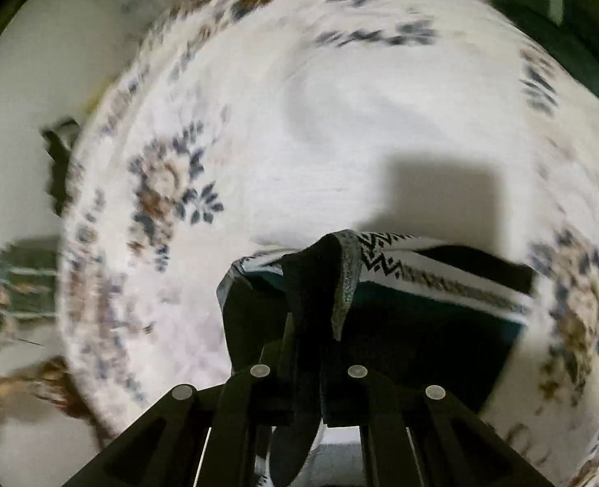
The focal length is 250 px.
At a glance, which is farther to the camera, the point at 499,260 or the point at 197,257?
the point at 197,257

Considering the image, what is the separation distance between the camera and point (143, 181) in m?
0.263

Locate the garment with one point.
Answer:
[412, 306]

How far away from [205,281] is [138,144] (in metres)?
0.235

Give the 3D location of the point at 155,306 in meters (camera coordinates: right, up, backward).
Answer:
(-0.154, -0.064, -0.232)

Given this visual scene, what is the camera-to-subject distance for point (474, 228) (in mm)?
137

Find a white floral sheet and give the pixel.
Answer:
(310, 121)

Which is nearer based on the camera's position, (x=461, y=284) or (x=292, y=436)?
(x=292, y=436)

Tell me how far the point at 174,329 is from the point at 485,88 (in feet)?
1.174

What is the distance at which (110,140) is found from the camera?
33.1 centimetres

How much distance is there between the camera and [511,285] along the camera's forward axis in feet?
0.395

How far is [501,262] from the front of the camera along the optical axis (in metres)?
0.130

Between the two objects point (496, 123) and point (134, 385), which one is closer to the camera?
point (496, 123)

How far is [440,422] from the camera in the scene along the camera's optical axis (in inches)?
1.73

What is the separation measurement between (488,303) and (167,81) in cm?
44.9

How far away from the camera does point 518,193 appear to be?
12.6 centimetres

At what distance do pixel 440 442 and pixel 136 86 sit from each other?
564 mm

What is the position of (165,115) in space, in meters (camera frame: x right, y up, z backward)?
(-0.175, 0.168, -0.266)

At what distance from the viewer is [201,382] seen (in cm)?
20.0
